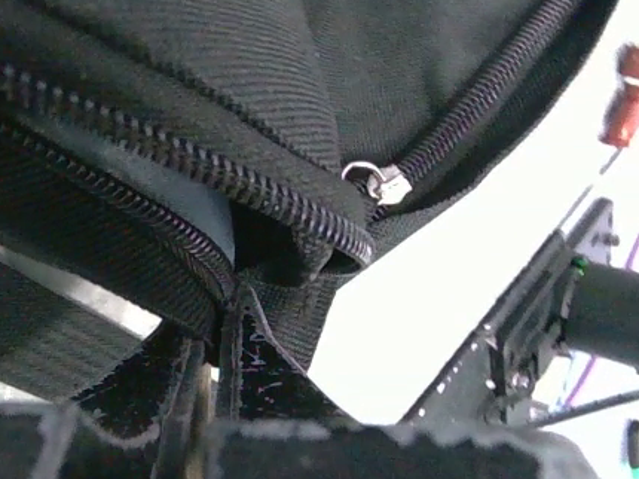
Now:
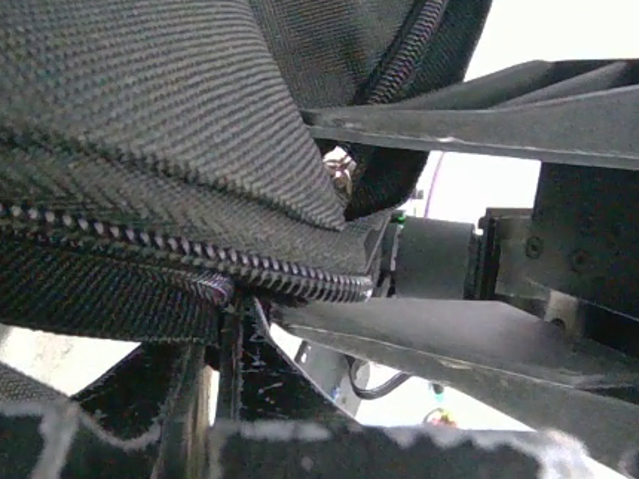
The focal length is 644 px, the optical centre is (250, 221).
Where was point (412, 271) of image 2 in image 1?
[587, 319]
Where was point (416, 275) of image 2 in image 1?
[591, 325]
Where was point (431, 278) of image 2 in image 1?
[608, 330]
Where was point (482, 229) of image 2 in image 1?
out of view
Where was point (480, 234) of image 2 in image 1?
out of view
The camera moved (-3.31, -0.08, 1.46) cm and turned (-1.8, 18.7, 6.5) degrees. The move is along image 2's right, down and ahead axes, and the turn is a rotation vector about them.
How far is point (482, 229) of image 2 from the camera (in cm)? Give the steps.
Same point in image 1: out of view, so can't triangulate
Depth by eye ≈ 44.9 cm
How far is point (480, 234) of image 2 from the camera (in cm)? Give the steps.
Same point in image 1: out of view, so can't triangulate
Depth by eye ≈ 44.7 cm
